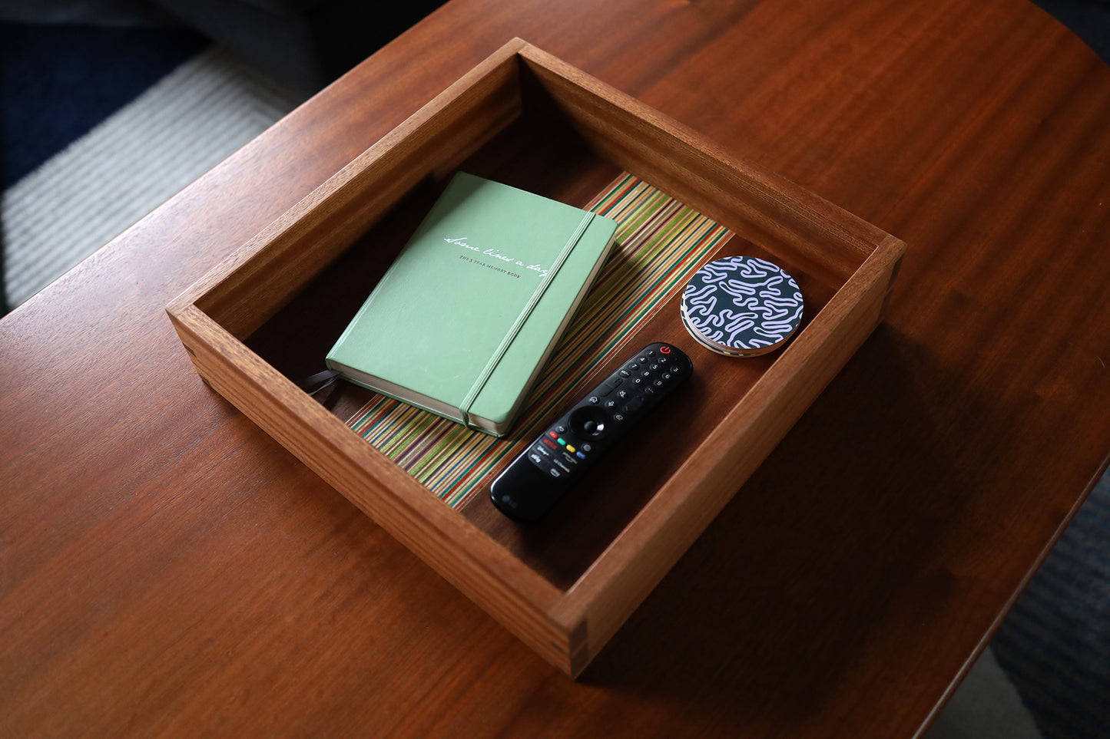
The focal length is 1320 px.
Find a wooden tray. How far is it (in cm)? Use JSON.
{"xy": [656, 460], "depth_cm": 88.7}
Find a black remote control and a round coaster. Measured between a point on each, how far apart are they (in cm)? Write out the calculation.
Black remote control: pixel (588, 432), depth ~ 88.5 cm
Round coaster: pixel (741, 306), depth ~ 93.8 cm
Difference across the image ~ 14.0 cm
Depth difference = 93.8 - 88.5 = 5.3 cm
Distance = sqrt(difference across the image**2 + depth difference**2) = sqrt(14.0**2 + 5.3**2) = 15.0 cm
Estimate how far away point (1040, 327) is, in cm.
96.2
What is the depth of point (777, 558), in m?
0.870
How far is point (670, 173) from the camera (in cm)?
100.0
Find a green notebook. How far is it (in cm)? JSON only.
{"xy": [474, 303], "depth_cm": 93.4}
